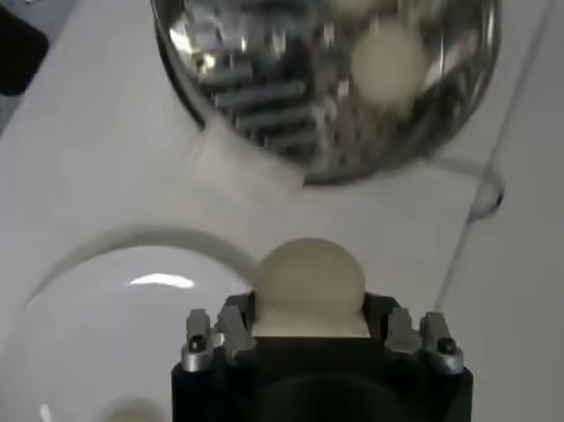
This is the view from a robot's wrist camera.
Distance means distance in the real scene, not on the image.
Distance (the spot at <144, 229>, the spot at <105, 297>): 3.5 in.
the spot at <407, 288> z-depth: 21.1 in.
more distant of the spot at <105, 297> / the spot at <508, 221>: The spot at <508, 221>.
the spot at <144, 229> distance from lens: 18.0 in.
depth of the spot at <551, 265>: 23.5 in.
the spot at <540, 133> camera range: 23.6 in.
